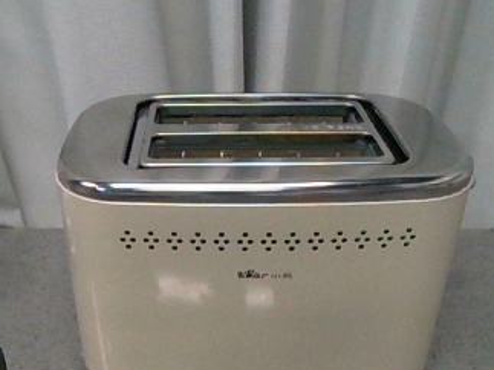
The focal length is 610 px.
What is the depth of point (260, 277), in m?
0.357
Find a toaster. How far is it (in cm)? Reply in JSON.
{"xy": [265, 257], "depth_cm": 34.9}
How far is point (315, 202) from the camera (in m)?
0.331
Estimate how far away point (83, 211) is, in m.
0.347
